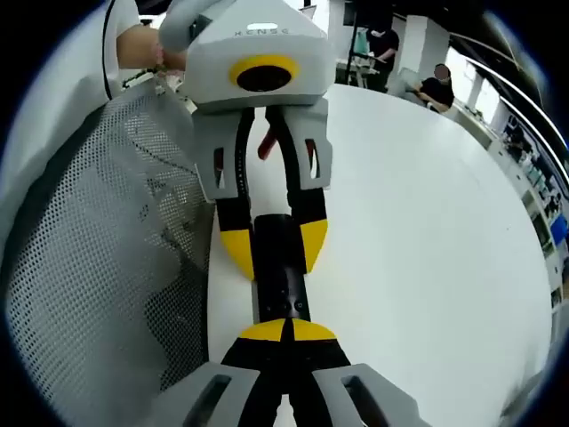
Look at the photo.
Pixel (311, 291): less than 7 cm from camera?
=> no
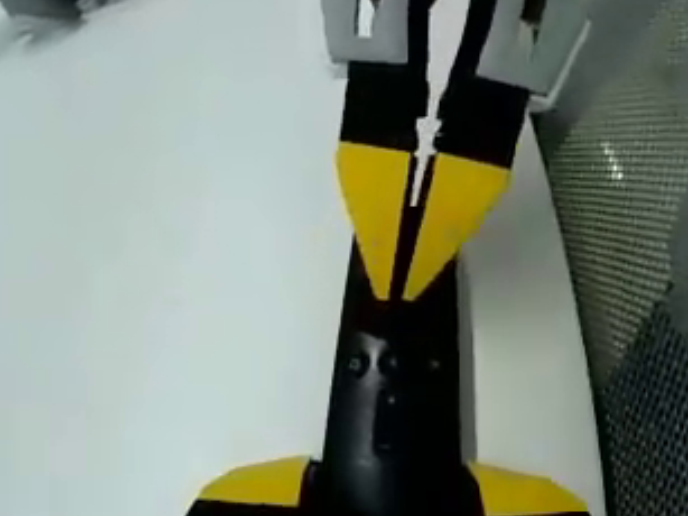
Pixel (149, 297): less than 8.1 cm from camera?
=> no
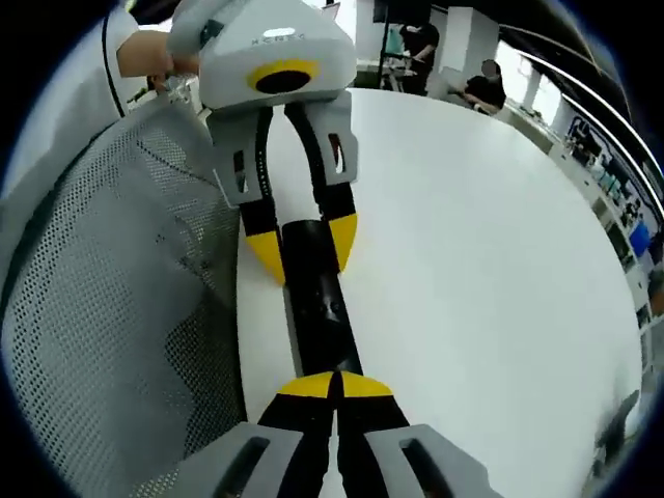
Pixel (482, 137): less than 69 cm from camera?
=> yes
